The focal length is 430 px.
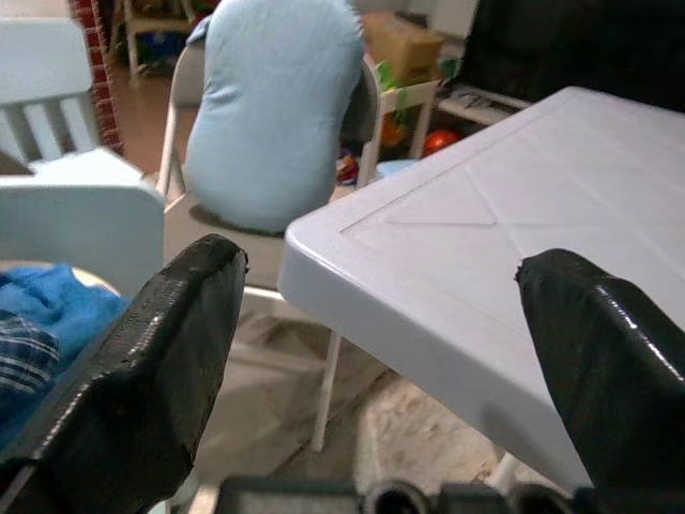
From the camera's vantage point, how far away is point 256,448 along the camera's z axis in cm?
91.6

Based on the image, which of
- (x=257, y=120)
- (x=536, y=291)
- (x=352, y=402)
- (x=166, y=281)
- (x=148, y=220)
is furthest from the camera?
(x=352, y=402)

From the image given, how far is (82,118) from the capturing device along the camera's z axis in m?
1.27

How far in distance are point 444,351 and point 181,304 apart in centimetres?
16.4

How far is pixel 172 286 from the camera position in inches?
2.87

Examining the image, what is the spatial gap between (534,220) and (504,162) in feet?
0.37

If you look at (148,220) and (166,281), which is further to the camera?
(148,220)

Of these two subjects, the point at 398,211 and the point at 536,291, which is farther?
the point at 398,211

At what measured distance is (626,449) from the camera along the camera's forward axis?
6.8 cm

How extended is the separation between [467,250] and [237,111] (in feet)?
2.17

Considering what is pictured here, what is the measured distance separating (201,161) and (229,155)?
5.8 cm

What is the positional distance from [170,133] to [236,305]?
899 millimetres

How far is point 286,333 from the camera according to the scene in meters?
1.18

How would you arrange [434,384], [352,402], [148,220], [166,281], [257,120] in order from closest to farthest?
[166,281] < [434,384] < [148,220] < [257,120] < [352,402]

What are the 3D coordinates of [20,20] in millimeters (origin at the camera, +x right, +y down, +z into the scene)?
(-805, -581, 1092)

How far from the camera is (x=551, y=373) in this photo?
0.09 meters

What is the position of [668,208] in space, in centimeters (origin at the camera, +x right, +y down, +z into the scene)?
(30.0, -4.2, 40.2)

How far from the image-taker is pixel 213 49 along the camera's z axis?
0.81m

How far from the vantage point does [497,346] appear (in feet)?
0.70

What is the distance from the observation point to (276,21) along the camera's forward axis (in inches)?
31.13

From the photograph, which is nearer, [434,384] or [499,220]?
[434,384]

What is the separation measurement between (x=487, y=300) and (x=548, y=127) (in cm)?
40.7

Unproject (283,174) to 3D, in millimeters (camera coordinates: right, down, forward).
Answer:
(-114, -150, 820)
